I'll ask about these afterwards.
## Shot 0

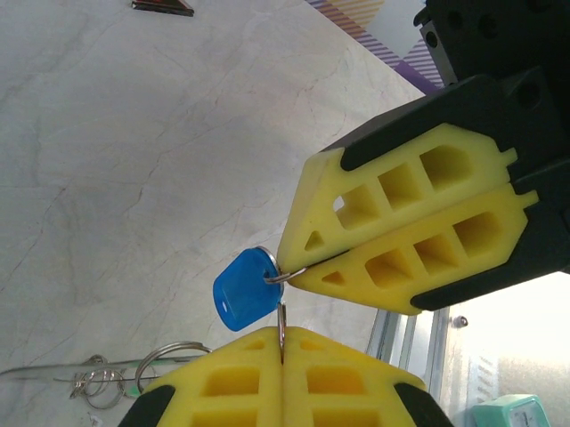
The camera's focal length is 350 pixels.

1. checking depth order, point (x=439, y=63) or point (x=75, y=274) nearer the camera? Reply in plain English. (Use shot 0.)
Point (x=439, y=63), I think.
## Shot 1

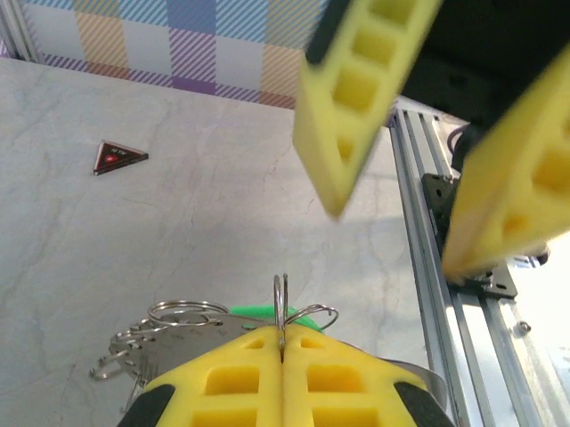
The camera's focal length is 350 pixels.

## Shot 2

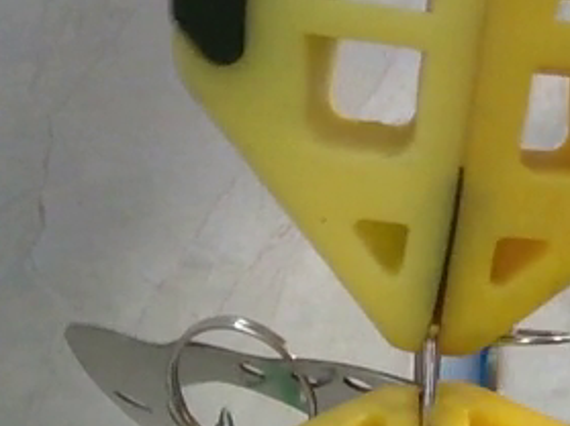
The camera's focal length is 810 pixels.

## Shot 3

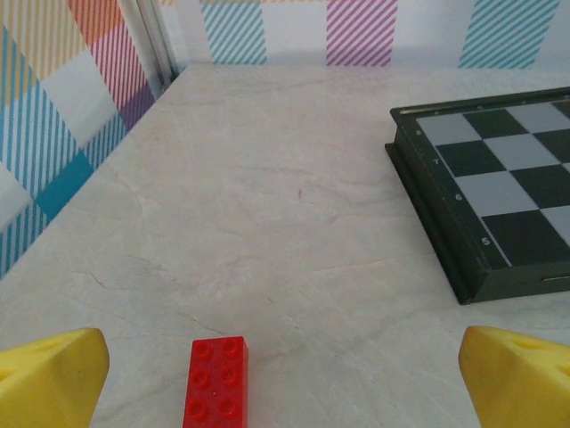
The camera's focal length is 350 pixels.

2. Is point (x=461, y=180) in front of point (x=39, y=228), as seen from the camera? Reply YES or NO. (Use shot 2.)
YES
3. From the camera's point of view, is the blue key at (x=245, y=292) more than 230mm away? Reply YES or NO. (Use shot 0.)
NO
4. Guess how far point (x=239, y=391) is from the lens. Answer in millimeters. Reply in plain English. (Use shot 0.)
Roughly 73mm from the viewpoint.
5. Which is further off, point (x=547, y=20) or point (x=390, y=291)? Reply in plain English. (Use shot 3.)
Point (x=547, y=20), by depth.
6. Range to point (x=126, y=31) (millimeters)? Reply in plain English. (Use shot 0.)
Roughly 356mm from the viewpoint.
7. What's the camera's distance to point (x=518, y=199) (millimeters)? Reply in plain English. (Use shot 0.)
83mm, roughly.
